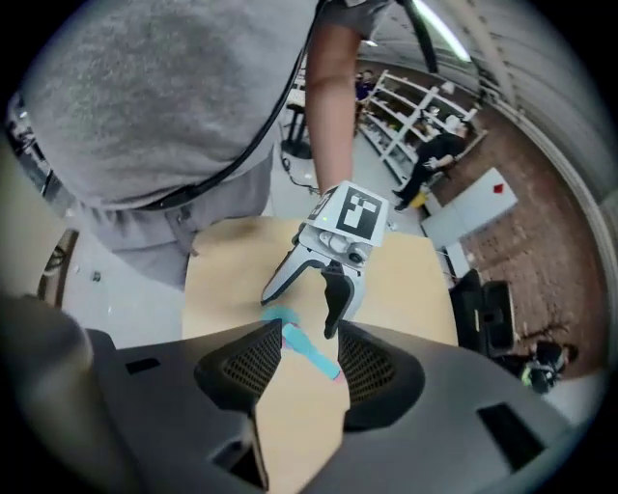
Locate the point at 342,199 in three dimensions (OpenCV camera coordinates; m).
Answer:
(0.037, -0.057, 0.159)

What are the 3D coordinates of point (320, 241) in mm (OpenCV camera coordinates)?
(13, -9, 177)

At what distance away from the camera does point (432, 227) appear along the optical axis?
1979 mm

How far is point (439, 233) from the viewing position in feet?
6.139

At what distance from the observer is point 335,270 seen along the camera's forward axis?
19.0 cm

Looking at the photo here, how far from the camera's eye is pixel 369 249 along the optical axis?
0.172 m

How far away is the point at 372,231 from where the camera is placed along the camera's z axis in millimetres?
169

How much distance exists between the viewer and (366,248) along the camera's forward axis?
172 millimetres

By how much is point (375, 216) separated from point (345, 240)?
48 millimetres

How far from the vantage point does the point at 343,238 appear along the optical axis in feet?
0.566

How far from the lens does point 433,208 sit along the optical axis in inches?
90.42

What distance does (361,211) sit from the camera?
164 millimetres

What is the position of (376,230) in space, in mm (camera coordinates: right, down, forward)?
(82, -24, 169)
